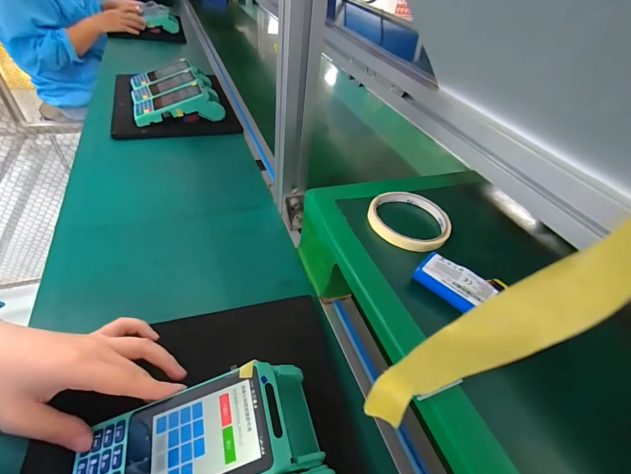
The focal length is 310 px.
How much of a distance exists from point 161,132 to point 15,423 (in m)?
0.530

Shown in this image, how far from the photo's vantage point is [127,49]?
1.012m

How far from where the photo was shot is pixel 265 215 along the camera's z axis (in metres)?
0.477

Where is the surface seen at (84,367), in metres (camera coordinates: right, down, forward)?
(-0.165, 0.093, 0.219)

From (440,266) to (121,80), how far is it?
2.793 feet

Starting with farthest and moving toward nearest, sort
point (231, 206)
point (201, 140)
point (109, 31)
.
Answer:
1. point (109, 31)
2. point (201, 140)
3. point (231, 206)

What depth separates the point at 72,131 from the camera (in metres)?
0.760

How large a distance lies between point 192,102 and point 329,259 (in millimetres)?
491

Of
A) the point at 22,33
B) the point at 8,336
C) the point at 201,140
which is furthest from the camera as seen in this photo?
the point at 22,33

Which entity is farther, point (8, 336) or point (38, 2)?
point (38, 2)

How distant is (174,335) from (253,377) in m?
0.127

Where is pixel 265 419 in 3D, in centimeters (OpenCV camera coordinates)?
(-3.5, 12.9, 21.8)

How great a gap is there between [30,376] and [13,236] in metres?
0.935

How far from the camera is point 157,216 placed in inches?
18.16

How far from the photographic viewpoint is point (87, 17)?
39.17 inches

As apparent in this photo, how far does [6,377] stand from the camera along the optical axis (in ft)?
0.674

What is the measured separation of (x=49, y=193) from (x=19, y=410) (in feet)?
2.827

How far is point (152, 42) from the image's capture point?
41.86 inches

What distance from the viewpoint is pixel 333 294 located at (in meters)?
0.366

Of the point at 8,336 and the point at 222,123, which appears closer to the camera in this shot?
the point at 8,336

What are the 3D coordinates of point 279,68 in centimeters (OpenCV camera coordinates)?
(-6.4, -30.0, 54.8)

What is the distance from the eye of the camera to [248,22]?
1592mm

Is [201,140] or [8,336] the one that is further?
[201,140]
